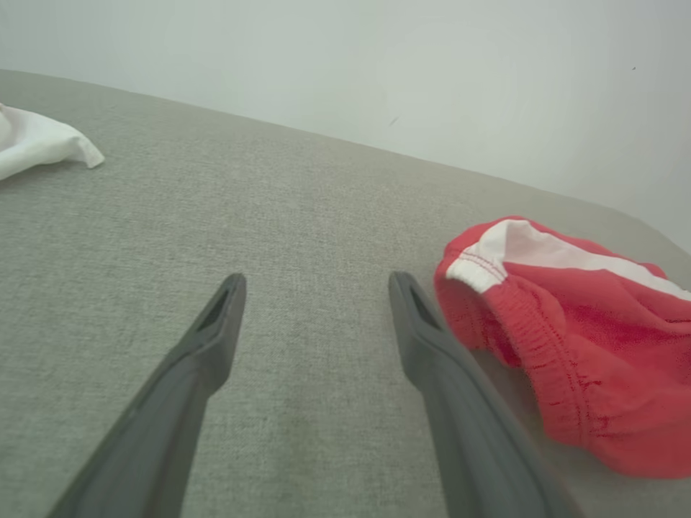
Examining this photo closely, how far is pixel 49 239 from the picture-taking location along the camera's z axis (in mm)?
178

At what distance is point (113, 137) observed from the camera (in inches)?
11.22

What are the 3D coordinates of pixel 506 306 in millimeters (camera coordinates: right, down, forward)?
(72, 21, 162)

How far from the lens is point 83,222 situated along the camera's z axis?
196mm

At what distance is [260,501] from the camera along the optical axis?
130 mm

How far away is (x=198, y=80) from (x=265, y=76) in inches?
4.23

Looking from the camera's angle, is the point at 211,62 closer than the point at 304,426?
No

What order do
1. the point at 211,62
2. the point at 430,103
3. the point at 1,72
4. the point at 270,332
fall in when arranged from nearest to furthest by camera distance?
the point at 270,332 → the point at 1,72 → the point at 211,62 → the point at 430,103

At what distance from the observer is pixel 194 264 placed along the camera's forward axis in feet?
0.652

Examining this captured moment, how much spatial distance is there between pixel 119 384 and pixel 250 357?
0.058 metres

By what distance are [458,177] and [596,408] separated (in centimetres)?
35.0

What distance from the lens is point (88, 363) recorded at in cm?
14.1

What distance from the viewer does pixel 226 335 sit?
0.087 meters

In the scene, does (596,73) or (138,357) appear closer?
(138,357)

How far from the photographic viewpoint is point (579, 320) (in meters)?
0.208

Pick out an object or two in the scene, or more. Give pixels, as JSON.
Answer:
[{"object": "garment", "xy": [594, 346]}]

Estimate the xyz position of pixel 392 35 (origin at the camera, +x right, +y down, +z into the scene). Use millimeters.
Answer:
(73, -351, 569)

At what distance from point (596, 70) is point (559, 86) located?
0.067 meters
